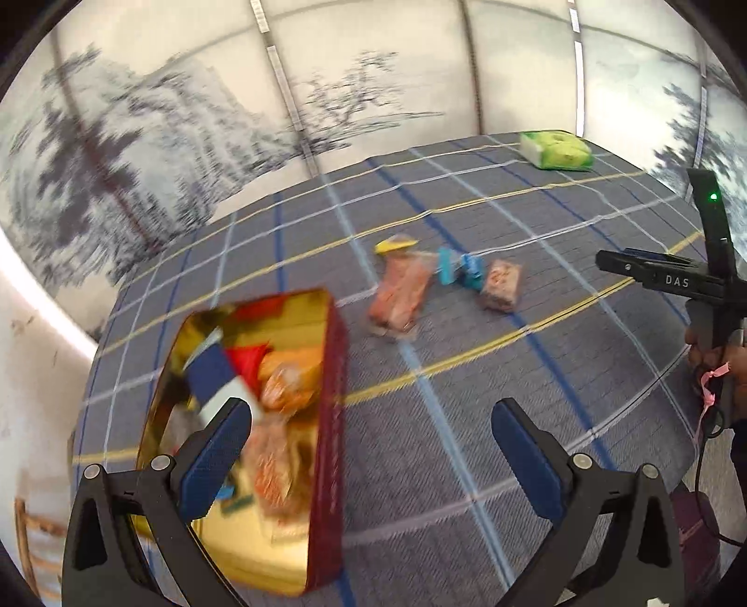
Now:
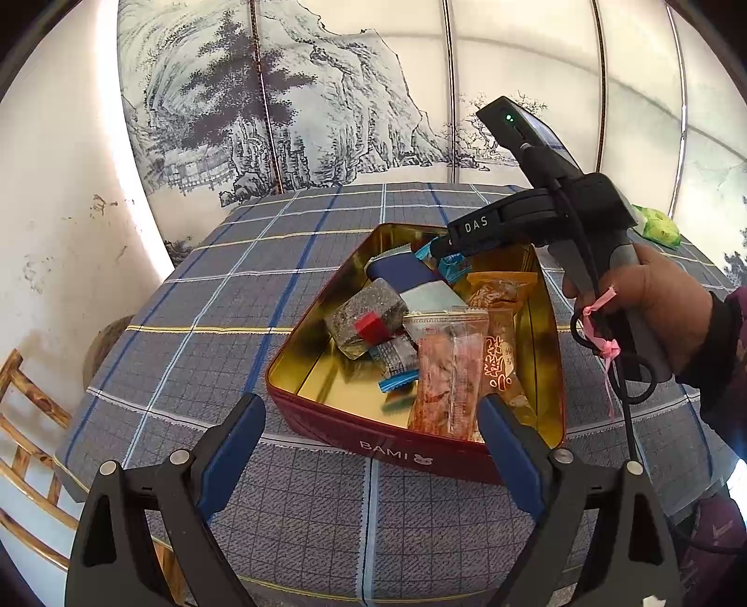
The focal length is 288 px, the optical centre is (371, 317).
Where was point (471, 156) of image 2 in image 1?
[324, 138]
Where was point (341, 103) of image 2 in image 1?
[173, 143]
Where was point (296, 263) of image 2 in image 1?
[153, 364]
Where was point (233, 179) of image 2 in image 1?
[111, 257]
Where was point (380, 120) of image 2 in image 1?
[216, 142]
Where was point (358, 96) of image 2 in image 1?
[186, 128]
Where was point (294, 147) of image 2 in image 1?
[149, 205]
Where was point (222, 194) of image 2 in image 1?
[108, 275]
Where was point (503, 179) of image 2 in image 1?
[366, 150]
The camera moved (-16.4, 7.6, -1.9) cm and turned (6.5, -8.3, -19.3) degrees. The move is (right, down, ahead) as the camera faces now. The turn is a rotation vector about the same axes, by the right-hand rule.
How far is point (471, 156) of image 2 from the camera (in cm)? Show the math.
Match in image 1: (324, 138)
Lens distortion: too large to triangulate
Depth by eye: about 67.8 cm
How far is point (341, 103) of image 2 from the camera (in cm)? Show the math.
Match in image 1: (173, 143)
Lens distortion: too large to triangulate
Depth by eye: about 58.3 cm
